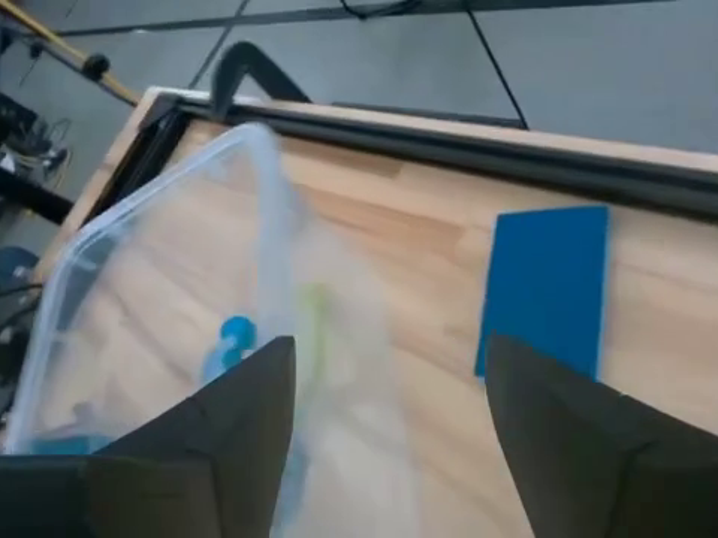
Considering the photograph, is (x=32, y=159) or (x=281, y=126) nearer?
(x=281, y=126)

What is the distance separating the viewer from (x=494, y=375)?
0.100 m

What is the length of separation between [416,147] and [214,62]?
266.1cm

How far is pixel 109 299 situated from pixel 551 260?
484mm

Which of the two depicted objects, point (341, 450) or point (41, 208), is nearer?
point (341, 450)

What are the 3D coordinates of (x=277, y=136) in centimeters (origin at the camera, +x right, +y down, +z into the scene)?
(-8.4, -13.6, 50.1)

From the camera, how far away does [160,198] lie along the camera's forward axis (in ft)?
0.928

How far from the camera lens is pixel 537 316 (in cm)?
27.3

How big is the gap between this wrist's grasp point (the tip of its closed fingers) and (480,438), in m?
0.191

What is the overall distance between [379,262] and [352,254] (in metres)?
0.027

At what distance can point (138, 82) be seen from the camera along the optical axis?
3108 mm

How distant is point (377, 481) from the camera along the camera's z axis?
0.967 feet

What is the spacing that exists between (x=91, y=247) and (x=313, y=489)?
0.700ft

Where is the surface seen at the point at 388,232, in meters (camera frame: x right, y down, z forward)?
(0.022, -0.028, 0.370)

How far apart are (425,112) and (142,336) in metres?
1.344

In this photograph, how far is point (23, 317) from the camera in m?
0.575

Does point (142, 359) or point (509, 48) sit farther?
point (509, 48)

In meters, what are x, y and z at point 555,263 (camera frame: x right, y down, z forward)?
(0.112, -0.003, 0.278)

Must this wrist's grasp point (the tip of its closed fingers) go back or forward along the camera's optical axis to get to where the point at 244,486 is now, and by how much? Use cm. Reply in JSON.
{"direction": "back", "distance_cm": 4.2}

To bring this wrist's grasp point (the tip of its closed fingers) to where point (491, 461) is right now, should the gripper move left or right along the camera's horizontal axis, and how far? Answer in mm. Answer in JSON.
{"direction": "right", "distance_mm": 64}

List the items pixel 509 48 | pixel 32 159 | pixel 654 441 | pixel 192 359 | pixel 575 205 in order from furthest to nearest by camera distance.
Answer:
1. pixel 32 159
2. pixel 509 48
3. pixel 192 359
4. pixel 575 205
5. pixel 654 441

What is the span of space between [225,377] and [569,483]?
57 millimetres

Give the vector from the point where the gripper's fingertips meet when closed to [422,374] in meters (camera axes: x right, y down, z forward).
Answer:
(0.032, 0.048, 0.199)

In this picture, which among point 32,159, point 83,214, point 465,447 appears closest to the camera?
point 465,447

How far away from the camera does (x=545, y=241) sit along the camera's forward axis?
287mm

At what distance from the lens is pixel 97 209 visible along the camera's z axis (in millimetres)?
624

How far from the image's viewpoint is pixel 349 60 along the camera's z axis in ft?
6.457
